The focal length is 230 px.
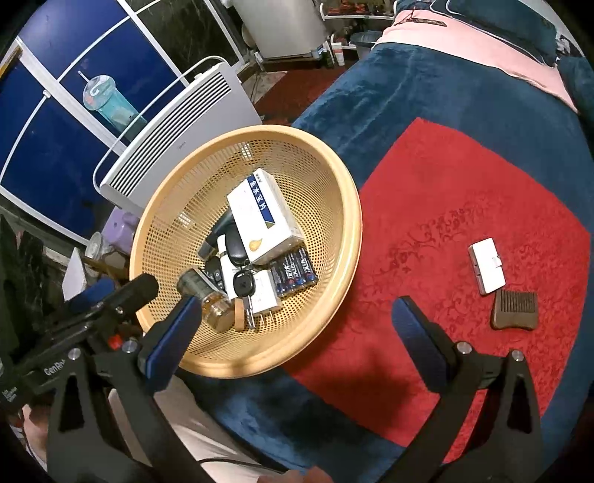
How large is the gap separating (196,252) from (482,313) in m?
0.390

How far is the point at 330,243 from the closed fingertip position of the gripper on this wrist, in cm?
12.4

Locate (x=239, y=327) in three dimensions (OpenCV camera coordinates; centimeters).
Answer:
(-6.0, 10.1, 23.6)

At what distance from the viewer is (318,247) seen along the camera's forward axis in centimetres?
26.2

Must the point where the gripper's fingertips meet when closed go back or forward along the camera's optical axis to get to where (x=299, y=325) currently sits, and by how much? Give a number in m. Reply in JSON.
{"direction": "forward", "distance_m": 0.022}

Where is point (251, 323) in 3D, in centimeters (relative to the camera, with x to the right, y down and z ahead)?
(-4.5, 9.4, 23.1)

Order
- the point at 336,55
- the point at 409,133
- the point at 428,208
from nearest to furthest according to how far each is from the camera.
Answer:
the point at 428,208, the point at 409,133, the point at 336,55

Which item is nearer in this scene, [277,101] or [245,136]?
[245,136]

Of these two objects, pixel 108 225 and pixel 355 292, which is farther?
pixel 108 225

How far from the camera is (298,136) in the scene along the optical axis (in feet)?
0.721

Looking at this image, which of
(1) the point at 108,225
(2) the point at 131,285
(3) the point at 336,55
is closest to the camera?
(2) the point at 131,285

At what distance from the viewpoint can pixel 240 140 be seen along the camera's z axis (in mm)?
266

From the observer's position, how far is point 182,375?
0.270 metres

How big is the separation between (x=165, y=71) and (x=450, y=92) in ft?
5.205

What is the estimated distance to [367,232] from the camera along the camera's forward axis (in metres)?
0.262

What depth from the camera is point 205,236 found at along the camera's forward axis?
319 millimetres

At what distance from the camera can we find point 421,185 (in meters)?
0.267

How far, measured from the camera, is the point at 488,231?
0.219 m

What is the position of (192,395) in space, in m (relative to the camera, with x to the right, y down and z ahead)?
(-0.152, 0.239, 0.258)

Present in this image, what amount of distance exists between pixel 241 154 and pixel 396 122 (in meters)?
0.259

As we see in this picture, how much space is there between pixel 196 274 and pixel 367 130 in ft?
1.078

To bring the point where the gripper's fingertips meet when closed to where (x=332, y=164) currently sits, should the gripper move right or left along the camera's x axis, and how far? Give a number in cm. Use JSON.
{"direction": "right", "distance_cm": 3.3}

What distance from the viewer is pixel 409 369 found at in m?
0.192

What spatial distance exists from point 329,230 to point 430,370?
186 millimetres

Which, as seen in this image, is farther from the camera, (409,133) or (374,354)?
(409,133)

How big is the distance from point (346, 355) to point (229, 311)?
137mm

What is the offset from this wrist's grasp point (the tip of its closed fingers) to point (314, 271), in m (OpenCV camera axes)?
(0.023, 0.003, 0.126)
